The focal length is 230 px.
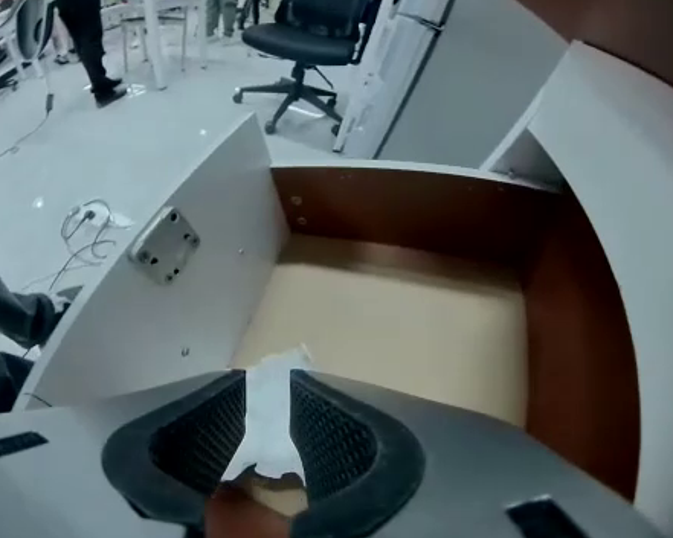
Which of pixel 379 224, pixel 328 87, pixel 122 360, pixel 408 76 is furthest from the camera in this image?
pixel 328 87

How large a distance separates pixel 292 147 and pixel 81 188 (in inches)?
39.58

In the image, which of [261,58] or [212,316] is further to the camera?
[261,58]

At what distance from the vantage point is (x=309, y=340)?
8.27 inches

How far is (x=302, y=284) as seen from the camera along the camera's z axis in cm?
24.5

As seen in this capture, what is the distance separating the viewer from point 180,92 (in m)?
0.992

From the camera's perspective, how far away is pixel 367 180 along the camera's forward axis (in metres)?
0.203

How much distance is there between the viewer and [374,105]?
586 millimetres

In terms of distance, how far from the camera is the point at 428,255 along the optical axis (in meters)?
0.253

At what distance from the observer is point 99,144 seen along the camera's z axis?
2.122 feet

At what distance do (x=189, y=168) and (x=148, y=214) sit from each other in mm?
45

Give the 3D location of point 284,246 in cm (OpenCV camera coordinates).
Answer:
(-6.3, -2.8, 27.5)

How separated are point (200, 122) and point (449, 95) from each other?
1.136m

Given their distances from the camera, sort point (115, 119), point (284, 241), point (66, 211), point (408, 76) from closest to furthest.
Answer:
1. point (284, 241)
2. point (408, 76)
3. point (66, 211)
4. point (115, 119)

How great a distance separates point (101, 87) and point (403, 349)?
6.457 ft

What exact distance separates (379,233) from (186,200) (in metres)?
0.194

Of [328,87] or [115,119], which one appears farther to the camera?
[328,87]

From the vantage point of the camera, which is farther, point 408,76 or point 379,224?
point 408,76

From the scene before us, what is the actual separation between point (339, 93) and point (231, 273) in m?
1.776

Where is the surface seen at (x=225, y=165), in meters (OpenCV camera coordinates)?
(-0.082, -0.080, 0.150)

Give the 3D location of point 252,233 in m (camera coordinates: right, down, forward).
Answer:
(-0.077, -0.033, 0.202)

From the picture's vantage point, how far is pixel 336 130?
3.883ft

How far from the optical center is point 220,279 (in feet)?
0.550
